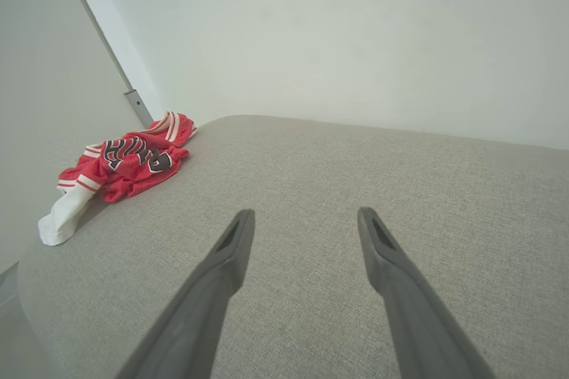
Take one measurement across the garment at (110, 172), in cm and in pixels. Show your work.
Real size: about 27.6 cm
Opposite edges: (52, 208), (193, 122)
Size in the image = sqrt((193 - 52)^2 + (208 - 122)^2) = 165 px
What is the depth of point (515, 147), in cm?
31.4
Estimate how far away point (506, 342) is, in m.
0.156
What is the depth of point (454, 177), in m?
0.279
